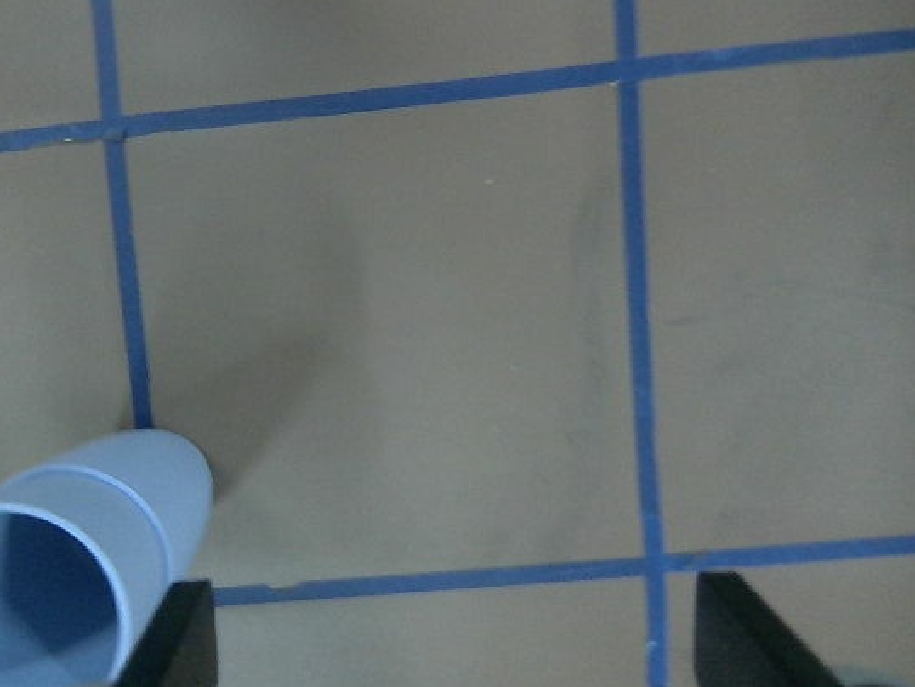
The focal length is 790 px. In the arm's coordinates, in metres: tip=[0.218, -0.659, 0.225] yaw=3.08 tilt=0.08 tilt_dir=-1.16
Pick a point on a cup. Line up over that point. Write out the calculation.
Cup: pixel (22, 597)
Spot straight below the gripper: (438, 416)
Offset right in the picture ≈ -0.170 m
Offset up in the picture ≈ -0.060 m
Picture right, in the arm's axes = (cos(yaw), sin(yaw)) = (cos(3.08), sin(3.08)) = (-0.998, 0.062)
Picture up, in the arm's axes = (-sin(yaw), cos(yaw)) = (-0.062, -0.998)
Move = offset right × picture right + offset up × picture up = -0.170 × (-0.998, 0.062) + (-0.060) × (-0.062, -0.998) = (0.173, 0.049) m
Target = tip + move = (0.218, -0.659) + (0.173, 0.049) = (0.391, -0.610) m
Length of the move = √(0.173² + 0.049²) = 0.180 m
Lined up to begin with (within 0.02 m)? 0.180 ≥ 0.02, so no
